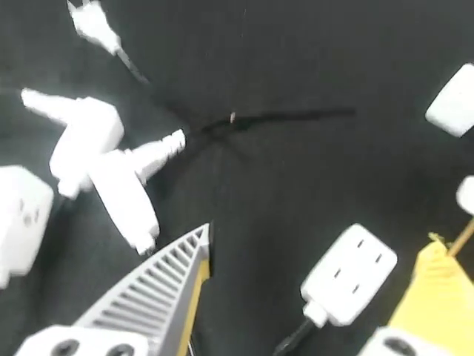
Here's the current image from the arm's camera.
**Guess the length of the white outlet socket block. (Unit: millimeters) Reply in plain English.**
61 mm end to end.

